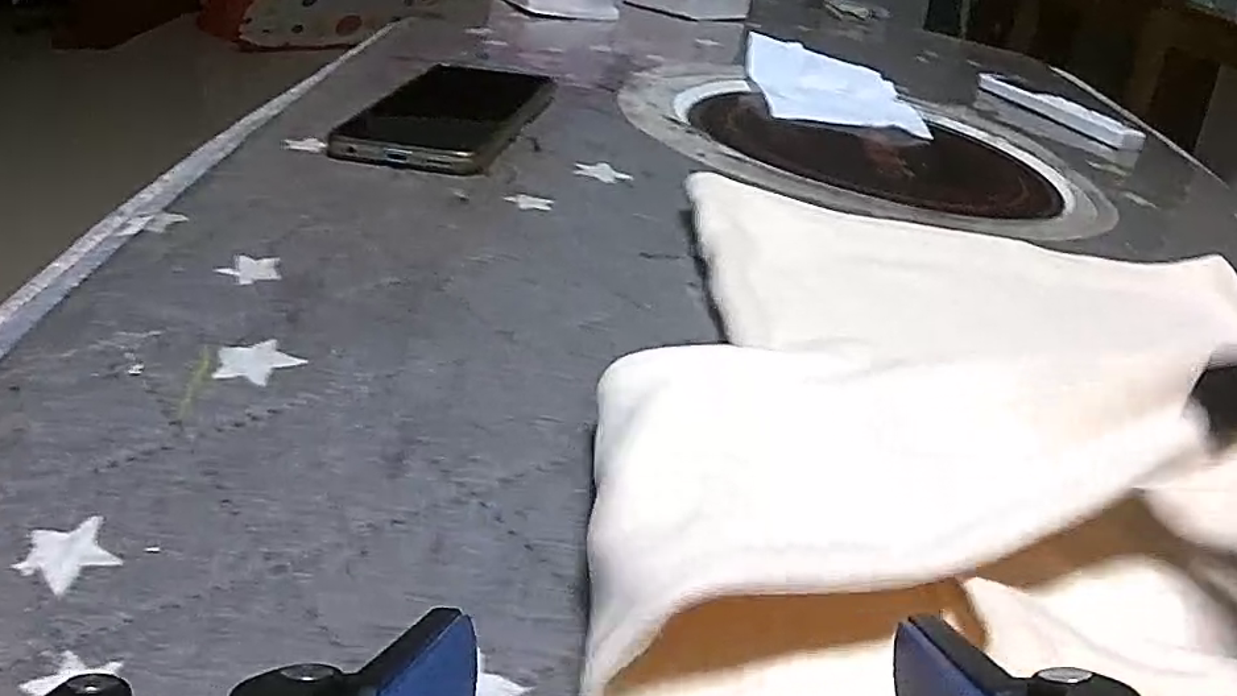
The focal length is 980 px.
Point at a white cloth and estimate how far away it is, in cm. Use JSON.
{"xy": [827, 86], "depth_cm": 68.1}
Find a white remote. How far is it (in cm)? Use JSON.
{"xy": [1058, 112], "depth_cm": 76.7}
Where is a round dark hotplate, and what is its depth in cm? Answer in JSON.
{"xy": [893, 172], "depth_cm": 55.1}
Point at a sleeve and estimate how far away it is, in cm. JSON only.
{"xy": [880, 468], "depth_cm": 21.2}
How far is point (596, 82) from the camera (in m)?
0.60
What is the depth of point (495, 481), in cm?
23.4
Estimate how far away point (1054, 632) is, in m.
0.19
